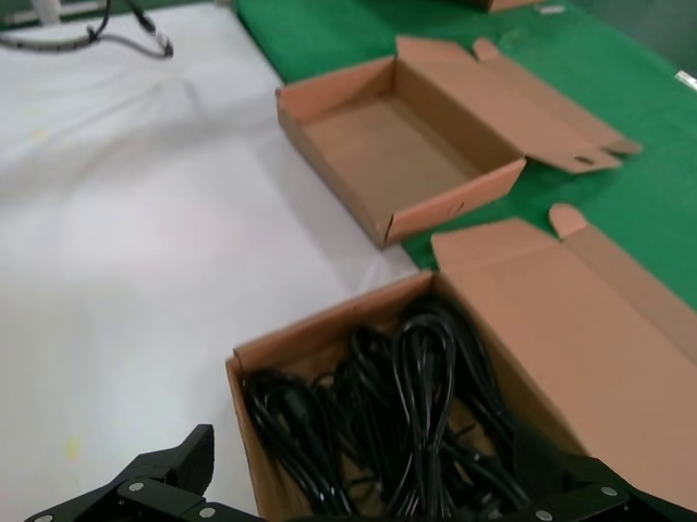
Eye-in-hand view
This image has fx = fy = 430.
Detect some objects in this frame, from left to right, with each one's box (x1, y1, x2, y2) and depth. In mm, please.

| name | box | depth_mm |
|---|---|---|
| black power cable | [0, 0, 173, 59] | 566 |
| open cardboard box | [227, 204, 697, 522] | 353 |
| black power cable | [245, 295, 530, 520] | 303 |
| open cardboard box | [278, 38, 640, 247] | 553 |

